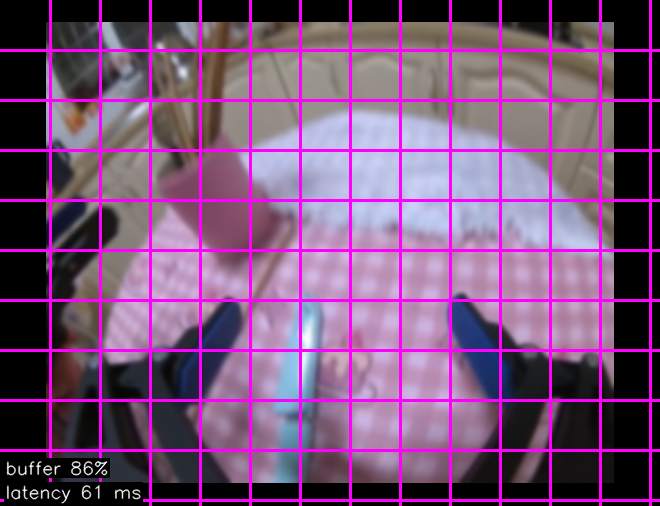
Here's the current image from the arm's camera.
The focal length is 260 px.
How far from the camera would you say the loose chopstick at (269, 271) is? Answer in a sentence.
The camera is 23.8 cm from the loose chopstick at (269, 271).
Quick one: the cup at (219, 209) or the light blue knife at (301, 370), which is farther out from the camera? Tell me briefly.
Looks like the cup.
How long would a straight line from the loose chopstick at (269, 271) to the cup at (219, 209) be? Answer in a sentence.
I get 7.1 cm.
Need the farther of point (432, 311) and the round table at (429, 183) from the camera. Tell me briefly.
Looks like the round table at (429, 183).
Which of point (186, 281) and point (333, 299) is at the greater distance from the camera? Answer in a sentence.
Point (186, 281), it's more distant.
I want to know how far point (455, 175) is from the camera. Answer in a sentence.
That's 23.4 cm.
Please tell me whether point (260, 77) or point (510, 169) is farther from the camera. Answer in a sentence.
Point (260, 77) is more distant.
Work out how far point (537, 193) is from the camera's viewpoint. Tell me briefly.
Around 19.1 cm.
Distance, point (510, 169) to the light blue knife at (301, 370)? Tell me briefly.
approx 27.2 cm
